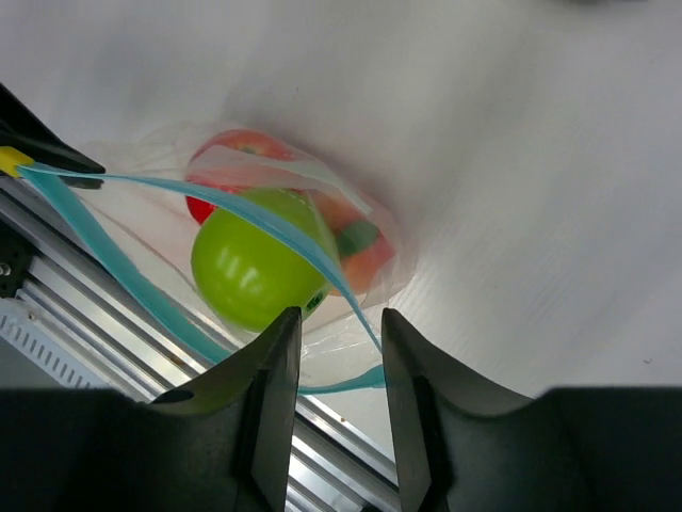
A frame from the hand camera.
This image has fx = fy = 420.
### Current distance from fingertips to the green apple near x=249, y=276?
7.8 centimeters

